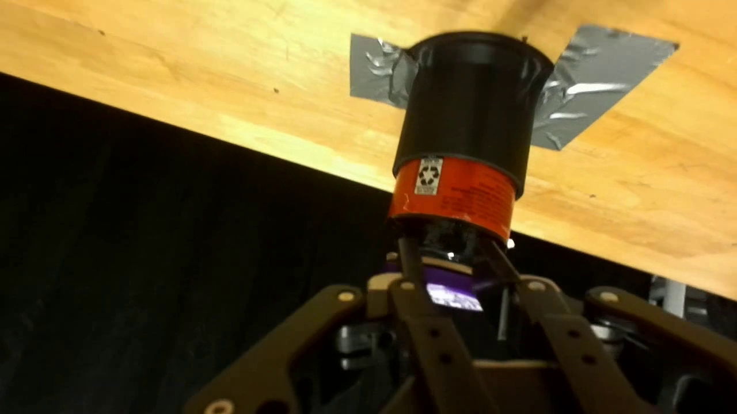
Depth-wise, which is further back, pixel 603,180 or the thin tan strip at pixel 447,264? I'd go with pixel 603,180.
